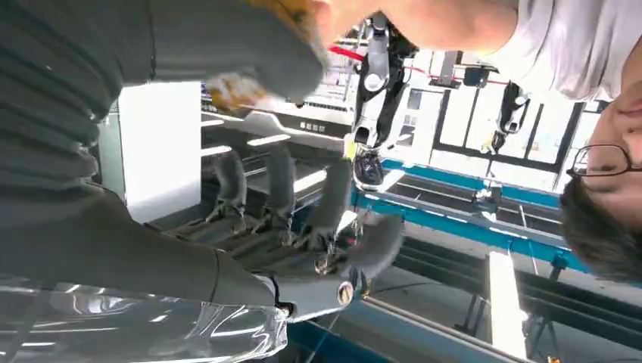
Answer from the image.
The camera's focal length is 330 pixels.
Between the spot at pixel (x=363, y=167) and the spot at pixel (x=148, y=91), the greater distance from the camera belongs to the spot at pixel (x=148, y=91).
The distance separating the spot at pixel (x=209, y=204) and the spot at pixel (x=208, y=200) is roughly 0.09 metres.
Going straight from the spot at pixel (x=363, y=167) to the spot at pixel (x=148, y=91) covers 2.32 metres.
The spot at pixel (x=209, y=204) lies at roughly 4.23 metres from the camera.
The depth of the spot at pixel (x=208, y=200) is 4.29 metres.
